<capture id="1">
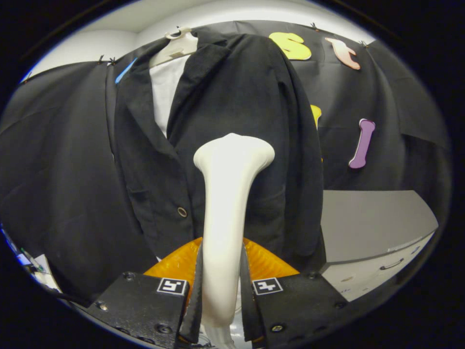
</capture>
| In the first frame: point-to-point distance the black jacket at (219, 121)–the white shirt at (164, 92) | 141 millimetres |
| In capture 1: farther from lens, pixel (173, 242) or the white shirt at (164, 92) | Pixel (173, 242) |
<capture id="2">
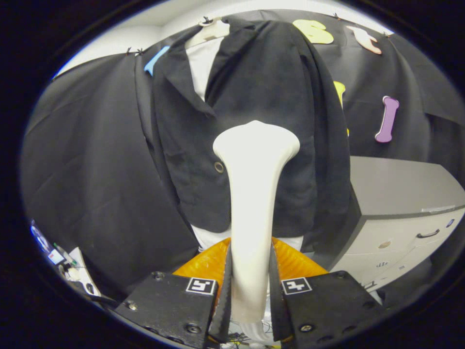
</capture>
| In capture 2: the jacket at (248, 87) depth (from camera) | 237 millimetres |
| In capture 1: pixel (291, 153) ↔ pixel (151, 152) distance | 247 millimetres |
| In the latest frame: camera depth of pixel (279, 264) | 86 millimetres |
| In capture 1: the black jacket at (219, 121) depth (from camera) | 224 millimetres |
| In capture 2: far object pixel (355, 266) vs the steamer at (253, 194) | Pixel (355, 266) |
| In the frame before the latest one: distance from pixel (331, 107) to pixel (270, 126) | 570 millimetres |
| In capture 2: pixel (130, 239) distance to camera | 795 millimetres |
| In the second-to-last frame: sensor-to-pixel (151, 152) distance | 263 millimetres |
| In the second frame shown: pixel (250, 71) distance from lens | 222 millimetres |
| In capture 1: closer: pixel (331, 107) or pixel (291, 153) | Pixel (291, 153) |
